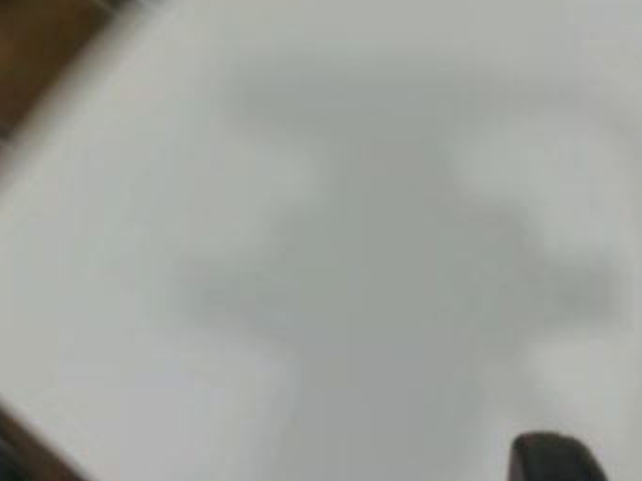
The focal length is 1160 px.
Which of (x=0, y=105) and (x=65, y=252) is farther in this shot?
(x=0, y=105)

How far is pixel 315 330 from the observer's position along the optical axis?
1.501ft

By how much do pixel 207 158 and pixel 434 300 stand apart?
0.353ft

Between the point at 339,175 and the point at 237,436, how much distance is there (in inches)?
4.40

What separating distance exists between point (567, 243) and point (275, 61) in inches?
5.35

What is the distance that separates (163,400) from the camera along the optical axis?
0.464 metres

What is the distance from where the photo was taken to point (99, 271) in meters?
0.470

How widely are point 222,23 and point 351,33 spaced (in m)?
0.053

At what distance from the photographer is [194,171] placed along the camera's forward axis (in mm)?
468

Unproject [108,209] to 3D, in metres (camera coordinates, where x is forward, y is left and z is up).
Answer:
(0.472, 0.086, 0.013)

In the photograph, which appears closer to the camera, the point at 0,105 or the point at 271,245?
the point at 271,245

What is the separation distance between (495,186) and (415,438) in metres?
0.103

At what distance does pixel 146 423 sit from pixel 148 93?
134 mm

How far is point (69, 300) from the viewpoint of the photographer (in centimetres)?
47.1

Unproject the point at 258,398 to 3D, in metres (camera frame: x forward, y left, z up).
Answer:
(0.459, 0.025, -0.063)

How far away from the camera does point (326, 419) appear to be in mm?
455

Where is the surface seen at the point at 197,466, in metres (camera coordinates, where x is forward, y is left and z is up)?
(0.461, 0.049, -0.090)

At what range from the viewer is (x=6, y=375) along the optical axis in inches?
18.62

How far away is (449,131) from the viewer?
45.5cm

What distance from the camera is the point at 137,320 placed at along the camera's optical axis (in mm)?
467
